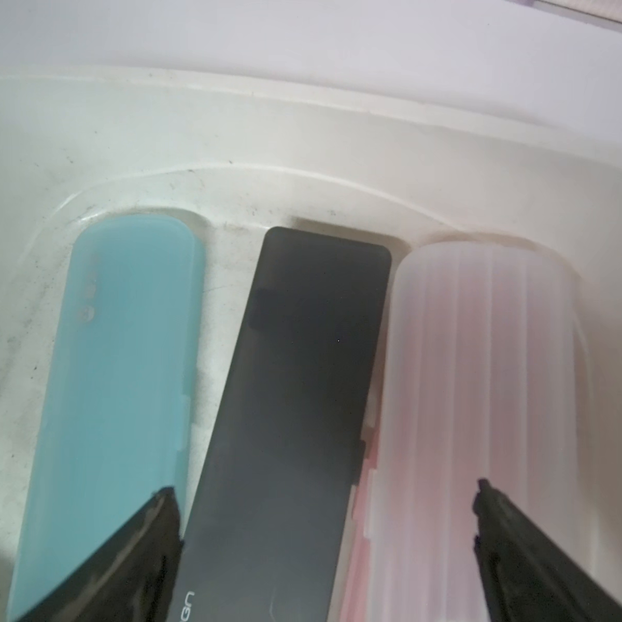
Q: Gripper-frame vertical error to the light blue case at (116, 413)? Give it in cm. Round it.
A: 4 cm down
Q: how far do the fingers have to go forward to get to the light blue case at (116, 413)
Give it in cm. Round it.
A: 7 cm
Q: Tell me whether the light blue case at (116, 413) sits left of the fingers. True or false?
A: true
